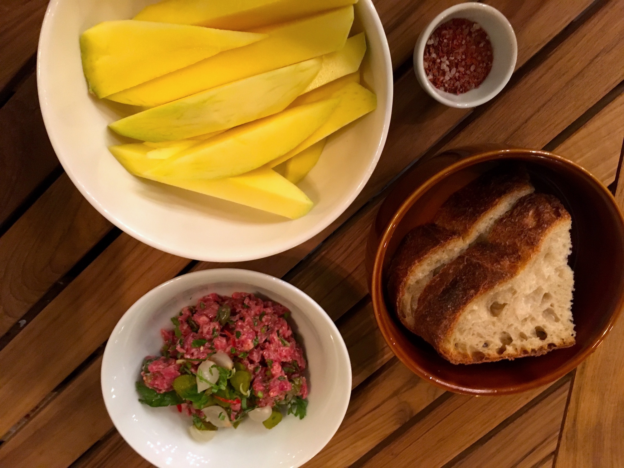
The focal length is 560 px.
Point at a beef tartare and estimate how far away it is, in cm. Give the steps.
Position in the image: (227, 365)
Edges: (141, 375), (302, 355)
Size in the image = sqrt((302 - 141)^2 + (375 - 355)^2) = 162 px
Real size: about 9.1 cm
Distance from the camera = focal length * real size / size in the image = 560 * 9.1 / 162 = 31.5 cm
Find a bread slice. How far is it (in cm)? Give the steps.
Position in the image: (504, 289)
Edges: (443, 357), (569, 217)
Size in the image = sqrt((569 - 443)^2 + (357 - 217)^2) = 188 px
Real size: about 10.3 cm
Distance from the camera = focal length * real size / size in the image = 560 * 10.3 / 188 = 30.7 cm
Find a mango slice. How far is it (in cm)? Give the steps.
Position in the image: (249, 59)
Edges: (108, 98), (352, 21)
Size in the image = sqrt((352 - 108)^2 + (98 - 21)^2) = 256 px
Real size: about 11.6 cm
Distance from the camera = focal length * real size / size in the image = 560 * 11.6 / 256 = 25.4 cm
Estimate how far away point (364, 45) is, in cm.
26.4
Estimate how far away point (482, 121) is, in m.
0.326
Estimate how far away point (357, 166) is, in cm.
27.4
